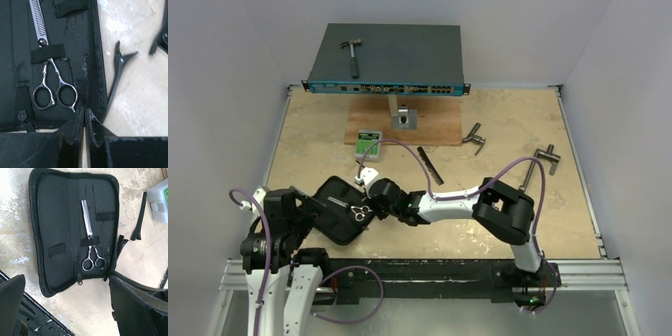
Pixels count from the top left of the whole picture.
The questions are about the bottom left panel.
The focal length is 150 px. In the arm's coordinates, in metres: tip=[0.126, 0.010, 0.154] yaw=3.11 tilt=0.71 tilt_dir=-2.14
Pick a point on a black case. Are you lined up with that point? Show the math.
Black case: pixel (64, 220)
Spot straight below the gripper: (40, 251)
Offset right in the picture ~ 0.051 m
Offset up in the picture ~ 0.051 m
Picture right, in the arm's axes = (cos(yaw), sin(yaw)) = (cos(3.11), sin(3.11)) = (-1.000, 0.032)
Picture up, in the arm's axes = (-sin(yaw), cos(yaw)) = (-0.032, -1.000)
Move = offset right * picture right + offset up * picture up = 0.051 * (-1.000, 0.032) + 0.051 * (-0.032, -1.000) = (-0.053, -0.049) m
Target = tip + move = (0.126, 0.010) + (-0.053, -0.049) = (0.073, -0.039) m
Length of the move = sqrt((-0.053)**2 + (-0.049)**2) = 0.072 m
Lined up (within 0.02 m)? 0.072 >= 0.02, so no
